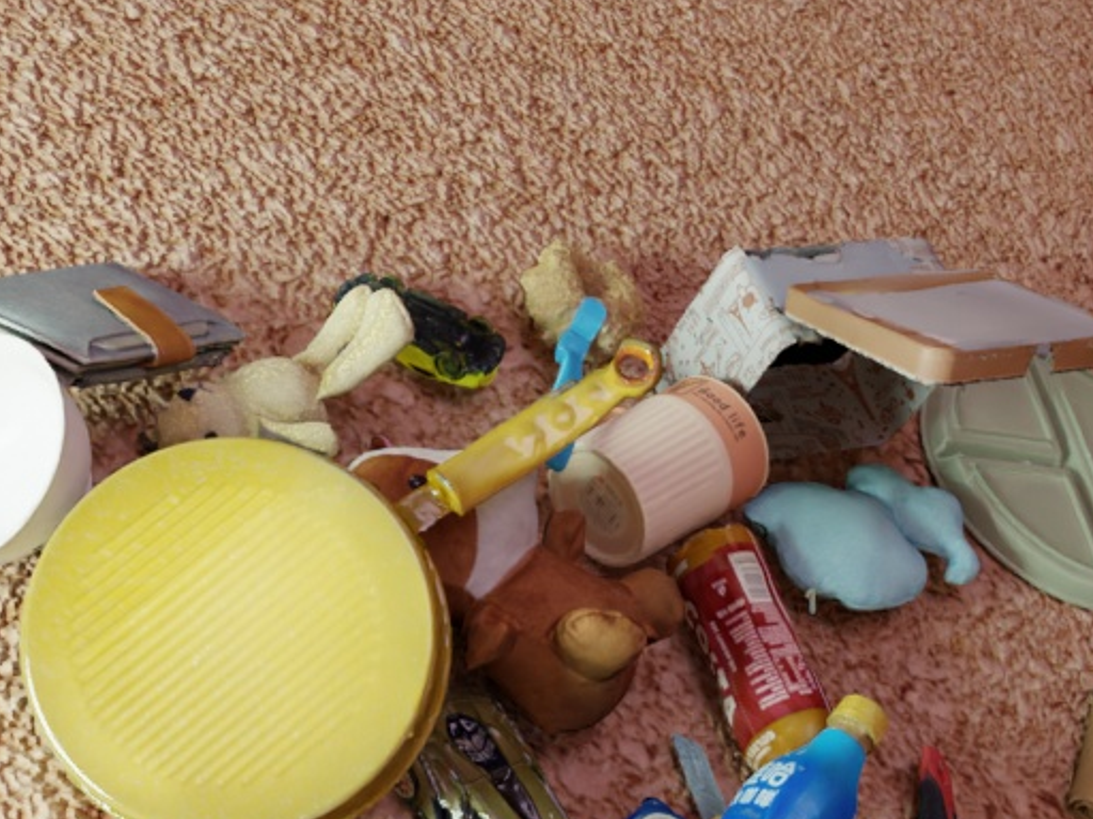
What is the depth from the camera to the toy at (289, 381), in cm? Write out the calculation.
Edges: (157, 446), (406, 304)
Real span across the view ~ 15.4 cm
Span in the image = sqrt((406 - 157)**2 + (446 - 304)**2) = 287 px
Focal length ~ 1960 px
Distance = focal length * real span / span in the image = 1960 * 15.4 / 287 = 105.2 cm
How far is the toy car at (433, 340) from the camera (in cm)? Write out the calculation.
Edges: (336, 291), (497, 371)
Real span across the view ~ 10.7 cm
Span in the image = sqrt((497 - 336)**2 + (371 - 291)**2) = 180 px
Distance = focal length * real span / span in the image = 1960 * 10.7 / 180 = 116.5 cm
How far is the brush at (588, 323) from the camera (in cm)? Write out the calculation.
Edges: (552, 240), (597, 364)
Real span across the view ~ 7.8 cm
Span in the image = sqrt((597 - 552)**2 + (364 - 240)**2) = 132 px
Distance = focal length * real span / span in the image = 1960 * 7.8 / 132 = 115.8 cm
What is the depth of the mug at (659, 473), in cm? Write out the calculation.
Edges: (553, 514), (750, 405)
Real span across the view ~ 13.3 cm
Span in the image = sqrt((750 - 553)**2 + (514 - 405)**2) = 225 px
Distance = focal length * real span / span in the image = 1960 * 13.3 / 225 = 115.9 cm
